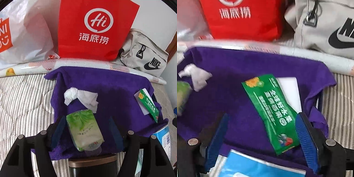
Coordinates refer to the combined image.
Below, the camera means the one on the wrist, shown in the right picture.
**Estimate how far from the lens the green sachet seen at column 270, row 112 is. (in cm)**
Around 19.5cm

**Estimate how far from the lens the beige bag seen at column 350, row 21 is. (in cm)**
Around 23.5cm

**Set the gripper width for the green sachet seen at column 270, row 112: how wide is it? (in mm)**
Around 45mm

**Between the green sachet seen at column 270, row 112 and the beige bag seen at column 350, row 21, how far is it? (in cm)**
Around 24.5cm

